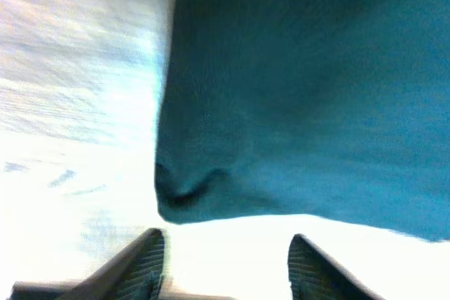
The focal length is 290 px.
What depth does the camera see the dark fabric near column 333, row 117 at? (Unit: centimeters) Seen from the camera, the dark fabric near column 333, row 117 lies at a depth of 15.8 cm.
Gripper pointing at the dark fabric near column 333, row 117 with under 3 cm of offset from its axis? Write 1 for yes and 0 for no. 0
